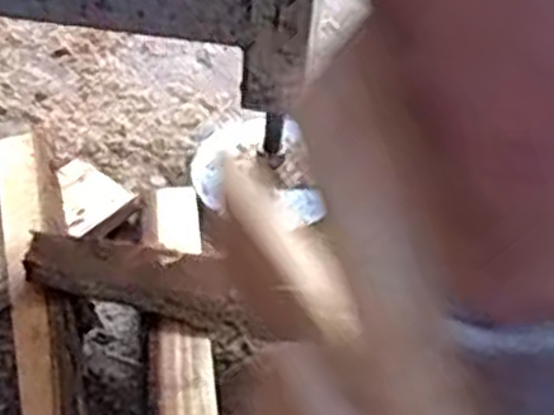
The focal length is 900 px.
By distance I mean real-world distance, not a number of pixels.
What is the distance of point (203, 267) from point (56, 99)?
26.3 centimetres

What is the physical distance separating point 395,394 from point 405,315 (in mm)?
27

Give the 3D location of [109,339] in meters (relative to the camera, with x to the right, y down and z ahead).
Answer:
(-0.108, 0.085, 0.572)

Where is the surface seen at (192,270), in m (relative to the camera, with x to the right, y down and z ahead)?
(-0.052, 0.039, 0.552)

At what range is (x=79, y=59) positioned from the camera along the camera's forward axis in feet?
2.543

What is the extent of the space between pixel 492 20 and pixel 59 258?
15.95 inches

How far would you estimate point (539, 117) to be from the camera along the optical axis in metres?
0.187

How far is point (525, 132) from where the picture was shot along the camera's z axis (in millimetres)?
188

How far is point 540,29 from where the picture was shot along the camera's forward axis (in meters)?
0.189

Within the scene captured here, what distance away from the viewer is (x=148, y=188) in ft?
2.170

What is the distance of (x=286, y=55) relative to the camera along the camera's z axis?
0.557 metres

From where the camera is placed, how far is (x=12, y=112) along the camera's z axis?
2.379 ft

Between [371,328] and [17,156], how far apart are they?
409mm

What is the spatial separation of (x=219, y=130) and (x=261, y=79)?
0.136m

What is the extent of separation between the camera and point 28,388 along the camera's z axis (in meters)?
0.493

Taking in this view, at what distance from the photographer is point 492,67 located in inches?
7.50

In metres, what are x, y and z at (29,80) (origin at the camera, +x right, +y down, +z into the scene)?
(-0.211, -0.110, 0.754)
